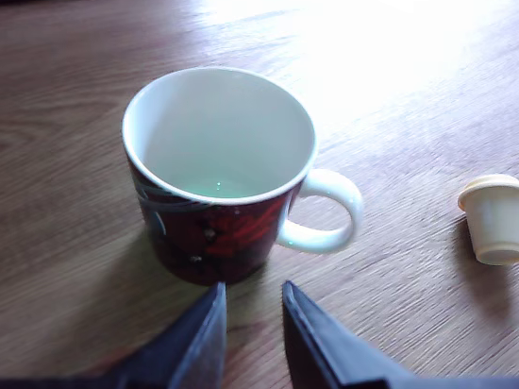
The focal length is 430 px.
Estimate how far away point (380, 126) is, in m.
0.311
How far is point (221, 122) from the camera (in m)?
0.225
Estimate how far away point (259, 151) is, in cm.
22.9
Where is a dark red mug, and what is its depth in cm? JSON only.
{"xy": [219, 175], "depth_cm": 25.0}
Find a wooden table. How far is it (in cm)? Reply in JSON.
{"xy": [33, 159], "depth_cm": 26.3}
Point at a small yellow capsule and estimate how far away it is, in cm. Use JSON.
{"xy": [496, 219], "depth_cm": 23.4}
